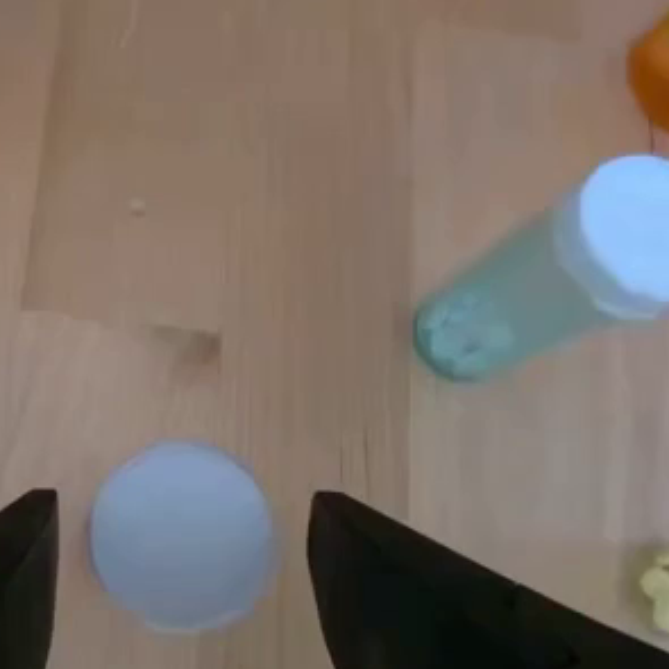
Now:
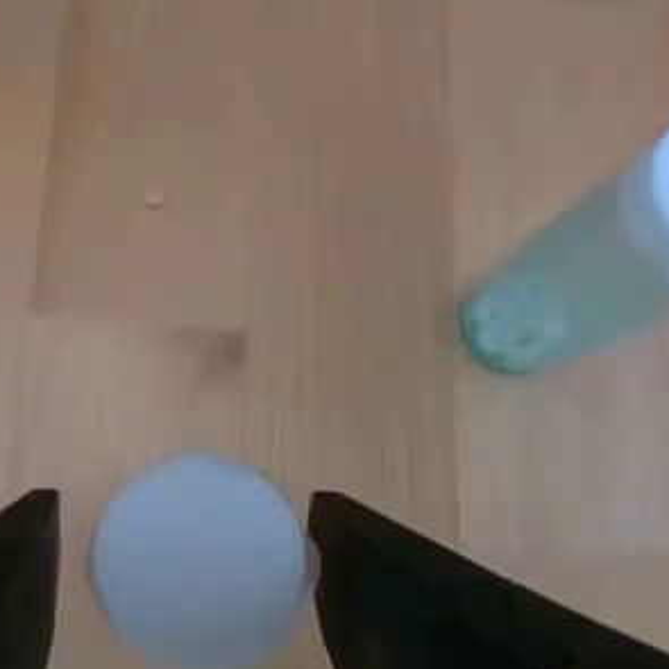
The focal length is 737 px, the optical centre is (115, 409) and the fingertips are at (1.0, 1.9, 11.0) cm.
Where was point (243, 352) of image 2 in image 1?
[218, 350]
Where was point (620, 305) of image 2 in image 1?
[551, 321]
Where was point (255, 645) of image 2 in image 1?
[227, 618]
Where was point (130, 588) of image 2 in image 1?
[123, 568]
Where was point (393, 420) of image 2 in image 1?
[353, 417]
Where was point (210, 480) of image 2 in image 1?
[192, 467]
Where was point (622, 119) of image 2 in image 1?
[566, 147]
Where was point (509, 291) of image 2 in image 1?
[458, 303]
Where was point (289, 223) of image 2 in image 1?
[262, 232]
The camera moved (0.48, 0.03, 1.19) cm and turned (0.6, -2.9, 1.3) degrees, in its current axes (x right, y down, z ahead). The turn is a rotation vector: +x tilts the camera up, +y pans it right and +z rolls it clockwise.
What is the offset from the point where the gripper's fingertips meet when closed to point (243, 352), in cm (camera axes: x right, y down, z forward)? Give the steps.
In image 1: (218, 350)
Lens distortion: small
Without the rotation = (218, 350) rotated by (-0.6, 2.9, -1.3) degrees = (255, 355)
Parallax in x = 255 - 243 = 12 px
Pixels from centre = 255 - 115 = 140 px
Depth = (focal length × move right - pixels from centre × move ahead) / parallax = (737 × 0.48 - 140 × 1.19) / 12 = (353.76 - 166.6) / 12 = 187.16 / 12 = 15.6 cm
Right of the camera = (x - centre x) × depth / focal length = (243 - 115) × 15.6 / 737 = 2.7 cm
Down from the camera = (y - centre y) × depth / focal length = (352 - 409) × 15.6 / 737 = -1.2 cm
Offset = (right, down, depth) - fingertips = (2.7, -1.2, 15.6) - (1.0, 1.9, 11.0) = (1.7, -3.1, 4.6) cm
Between the fingers? no
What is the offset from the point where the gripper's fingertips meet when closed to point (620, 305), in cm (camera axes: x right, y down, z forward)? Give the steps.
In image 1: (551, 321)
Lens distortion: small
Without the rotation = (551, 321) rotated by (-0.6, 2.9, -1.3) degrees = (600, 316)
Parallax in x = 600 - 620 = -20 px
Pixels from centre = 600 - 115 = 485 px
Depth = (focal length × move right - pixels from centre × move ahead) / parallax = (737 × 0.48 - 485 × 1.19) / (-20) = (353.76 - 577.15) / (-20) = -223.39 / (-20) = 11.2 cm
Right of the camera = (x - centre x) × depth / focal length = (620 - 115) × 11.2 / 737 = 7.7 cm
Down from the camera = (y - centre y) × depth / focal length = (305 - 409) × 11.2 / 737 = -1.6 cm
Offset = (right, down, depth) - fingertips = (7.7, -1.6, 11.2) - (1.0, 1.9, 11.0) = (6.7, -3.5, 0.2) cm
Between the fingers? no
